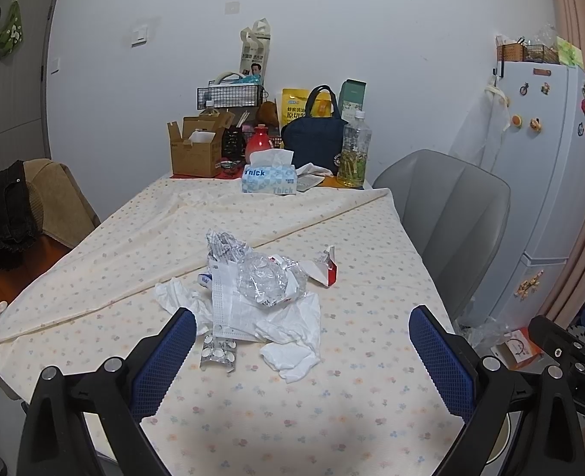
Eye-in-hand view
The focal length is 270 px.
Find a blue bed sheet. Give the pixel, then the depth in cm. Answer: I can't answer that: there isn't a blue bed sheet in the photo.
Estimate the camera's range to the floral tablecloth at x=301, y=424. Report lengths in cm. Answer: Approximately 20.3 cm
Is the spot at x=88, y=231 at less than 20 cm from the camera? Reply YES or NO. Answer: NO
